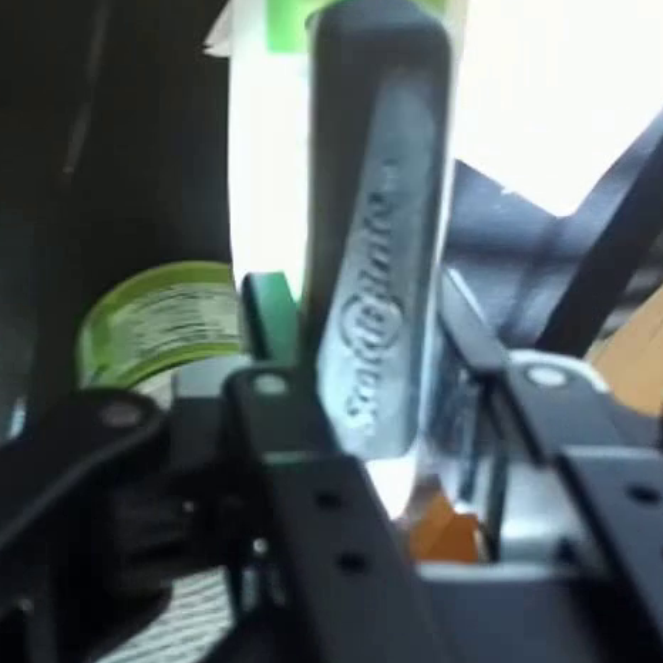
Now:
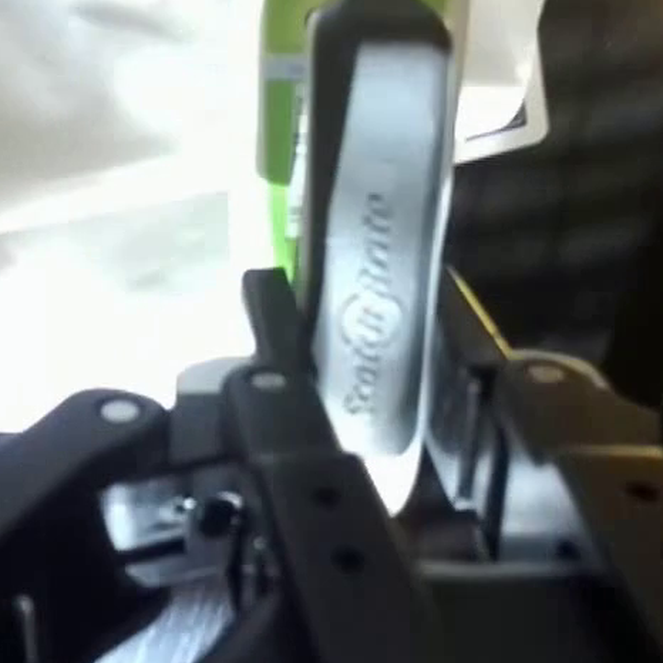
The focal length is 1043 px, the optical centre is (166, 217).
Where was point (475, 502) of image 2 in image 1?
moved
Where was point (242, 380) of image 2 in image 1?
on the gripper
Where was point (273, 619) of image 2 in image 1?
on the gripper
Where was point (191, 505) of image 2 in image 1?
moved
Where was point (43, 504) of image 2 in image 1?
on the gripper
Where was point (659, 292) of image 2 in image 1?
out of view
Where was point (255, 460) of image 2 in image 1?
on the gripper
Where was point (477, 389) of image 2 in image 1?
on the gripper
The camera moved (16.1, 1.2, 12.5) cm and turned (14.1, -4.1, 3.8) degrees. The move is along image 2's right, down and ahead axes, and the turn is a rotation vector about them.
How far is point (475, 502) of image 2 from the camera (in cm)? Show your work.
In image 1: it moved, so can't triangulate
Depth: about 13.9 cm
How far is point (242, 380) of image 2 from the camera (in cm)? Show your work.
In image 1: it moves with the camera, so can't triangulate
Depth: about 12.7 cm
